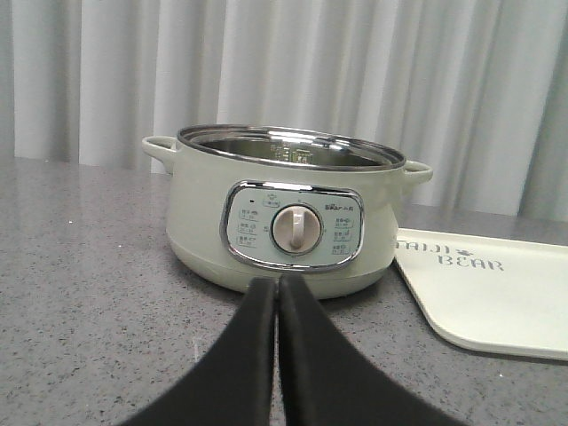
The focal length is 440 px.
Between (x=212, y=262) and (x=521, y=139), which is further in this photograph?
(x=521, y=139)

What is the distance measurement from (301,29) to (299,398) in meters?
0.771

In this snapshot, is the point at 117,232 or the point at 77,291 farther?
the point at 117,232

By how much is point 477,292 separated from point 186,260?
11.77 inches

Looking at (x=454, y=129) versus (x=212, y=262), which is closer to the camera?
(x=212, y=262)

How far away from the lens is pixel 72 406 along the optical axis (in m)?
0.266

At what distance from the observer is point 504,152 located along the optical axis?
798 mm

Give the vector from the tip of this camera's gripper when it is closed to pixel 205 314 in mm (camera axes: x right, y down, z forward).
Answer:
(-59, 72, 255)

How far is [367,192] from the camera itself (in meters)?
0.376

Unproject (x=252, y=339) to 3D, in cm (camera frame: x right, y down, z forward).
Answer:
(-0.4, 2.7, 8.4)

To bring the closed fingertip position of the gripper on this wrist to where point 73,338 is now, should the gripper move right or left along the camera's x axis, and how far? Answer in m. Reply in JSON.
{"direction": "left", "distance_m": 0.148}

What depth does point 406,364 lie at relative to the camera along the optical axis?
340mm

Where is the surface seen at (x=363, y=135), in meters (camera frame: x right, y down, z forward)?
(0.163, -0.109, 0.803)

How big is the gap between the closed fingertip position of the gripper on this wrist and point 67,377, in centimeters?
23.2

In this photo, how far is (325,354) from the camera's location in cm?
7.8

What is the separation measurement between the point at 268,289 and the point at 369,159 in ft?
1.401

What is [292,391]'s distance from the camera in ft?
0.261

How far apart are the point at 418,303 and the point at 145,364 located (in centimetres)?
24.7

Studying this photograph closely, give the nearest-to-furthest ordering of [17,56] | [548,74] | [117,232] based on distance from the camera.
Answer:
[117,232] → [548,74] → [17,56]

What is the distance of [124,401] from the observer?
0.274 metres

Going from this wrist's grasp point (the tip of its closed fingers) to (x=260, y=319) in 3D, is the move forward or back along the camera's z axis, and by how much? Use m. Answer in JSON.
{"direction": "back", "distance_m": 0.030}

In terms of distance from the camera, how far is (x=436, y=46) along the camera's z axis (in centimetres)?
77.6

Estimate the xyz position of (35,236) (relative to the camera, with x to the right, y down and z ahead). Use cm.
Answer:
(-26.6, 4.6, 49.3)

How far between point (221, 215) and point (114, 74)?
22.25 inches

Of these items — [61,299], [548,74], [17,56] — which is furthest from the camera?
[17,56]

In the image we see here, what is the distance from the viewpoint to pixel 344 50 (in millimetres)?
791

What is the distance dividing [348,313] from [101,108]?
63.1 cm
